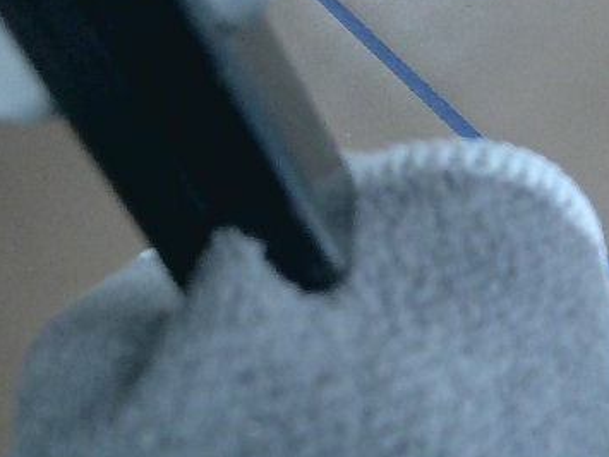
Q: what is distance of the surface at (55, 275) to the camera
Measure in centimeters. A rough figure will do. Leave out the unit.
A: 44
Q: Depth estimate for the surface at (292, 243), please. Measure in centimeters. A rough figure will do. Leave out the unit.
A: 9
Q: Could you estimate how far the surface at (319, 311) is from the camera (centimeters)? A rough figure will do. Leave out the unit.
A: 9
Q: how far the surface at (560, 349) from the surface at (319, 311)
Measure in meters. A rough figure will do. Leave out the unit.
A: 0.03
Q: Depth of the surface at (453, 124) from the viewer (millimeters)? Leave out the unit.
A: 461
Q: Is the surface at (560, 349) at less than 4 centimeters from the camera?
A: no
